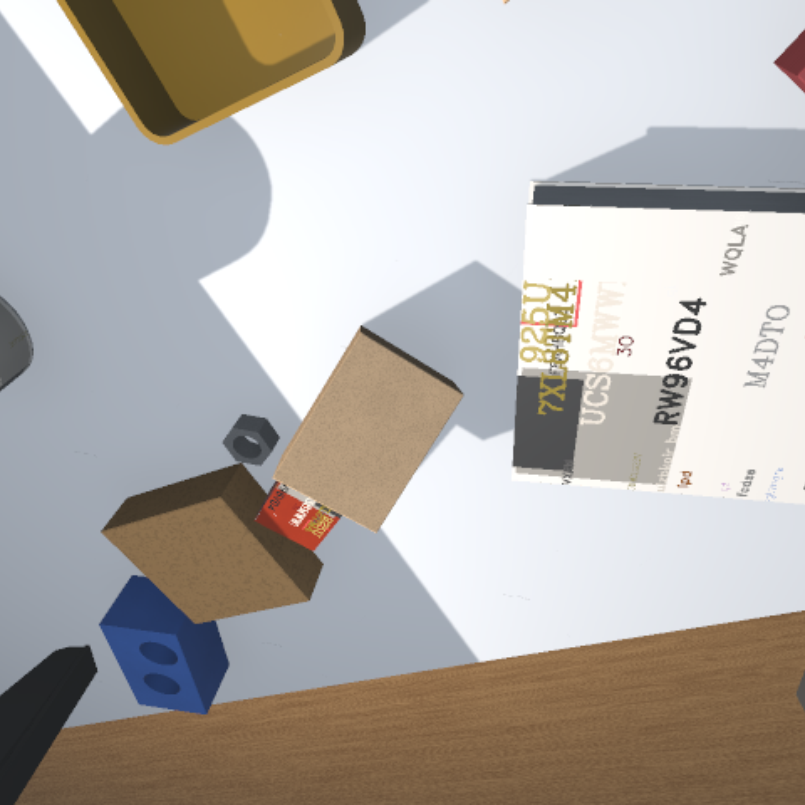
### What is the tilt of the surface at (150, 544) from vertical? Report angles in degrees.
approximately 90°

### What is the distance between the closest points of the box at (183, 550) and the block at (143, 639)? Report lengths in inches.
approximately 0.2 inches

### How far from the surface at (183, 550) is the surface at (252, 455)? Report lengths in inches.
approximately 3.4 inches

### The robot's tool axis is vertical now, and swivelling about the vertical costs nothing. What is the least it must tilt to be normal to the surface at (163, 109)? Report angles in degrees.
approximately 90°

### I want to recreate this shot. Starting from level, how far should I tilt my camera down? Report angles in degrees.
approximately 52°

